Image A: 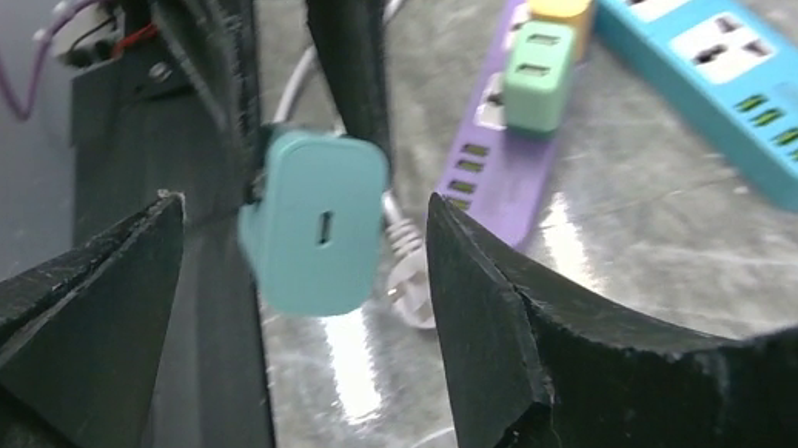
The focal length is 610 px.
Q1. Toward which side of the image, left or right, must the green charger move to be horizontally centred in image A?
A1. Left.

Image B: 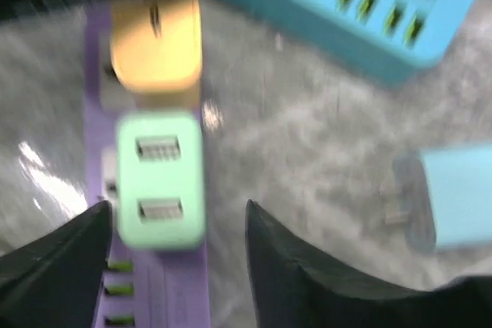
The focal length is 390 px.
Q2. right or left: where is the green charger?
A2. Left.

